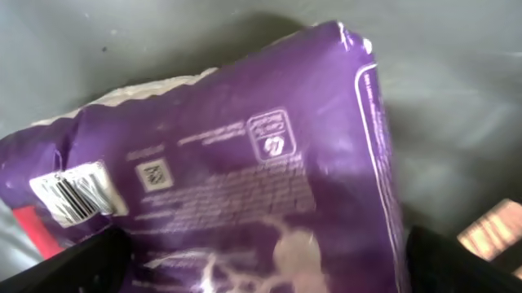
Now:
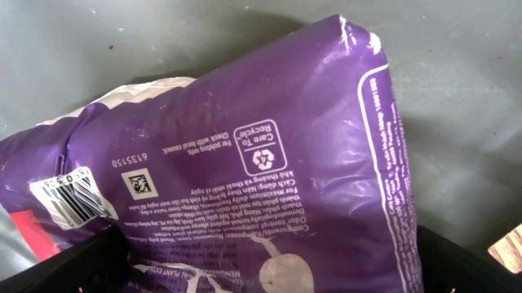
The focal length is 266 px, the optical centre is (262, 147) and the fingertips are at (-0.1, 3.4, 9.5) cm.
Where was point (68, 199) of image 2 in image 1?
[67, 196]
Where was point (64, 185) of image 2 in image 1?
[63, 181]
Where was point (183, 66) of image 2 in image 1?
[175, 67]
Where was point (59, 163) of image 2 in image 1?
[57, 160]
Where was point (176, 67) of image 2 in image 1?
[169, 69]
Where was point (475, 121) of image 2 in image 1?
[451, 120]
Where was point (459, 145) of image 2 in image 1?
[437, 142]
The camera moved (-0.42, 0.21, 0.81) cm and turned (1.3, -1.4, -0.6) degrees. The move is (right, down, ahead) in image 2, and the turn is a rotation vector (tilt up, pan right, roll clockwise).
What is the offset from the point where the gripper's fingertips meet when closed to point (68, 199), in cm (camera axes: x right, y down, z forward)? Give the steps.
Match in image 1: (67, 196)
Lens distortion: small
With the camera's turn undone = (67, 196) rotated by (-1.3, 1.4, 0.6) degrees = (75, 199)
Shift in x = 75 - 68 = 7 px, too small to triangulate
Estimated depth ~ 8.0 cm
Right of the camera = (x - centre x) * depth / focal length = (68 - 262) * 8.0 / 266 = -5.8 cm
Down from the camera = (y - centre y) * depth / focal length = (199 - 147) * 8.0 / 266 = 1.6 cm
Offset = (right, down, depth) - fingertips = (-5.8, 1.6, 8.0) - (-0.1, 3.4, 9.5) = (-5.7, -1.8, -1.5) cm
Would the fingertips close on that exact spot? no
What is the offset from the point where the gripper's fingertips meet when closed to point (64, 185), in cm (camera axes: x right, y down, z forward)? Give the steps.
Match in image 1: (63, 181)
Lens distortion: small
With the camera's turn undone = (63, 181) rotated by (-1.3, 1.4, 0.6) degrees = (72, 184)
Shift in x = 72 - 64 = 8 px, too small to triangulate
Estimated depth ~ 7.9 cm
Right of the camera = (x - centre x) * depth / focal length = (64 - 262) * 7.9 / 266 = -5.9 cm
Down from the camera = (y - centre y) * depth / focal length = (185 - 147) * 7.9 / 266 = 1.1 cm
Offset = (right, down, depth) - fingertips = (-5.9, 1.1, 7.9) - (-0.1, 3.4, 9.5) = (-5.8, -2.3, -1.6) cm
Would the fingertips close on that exact spot? no
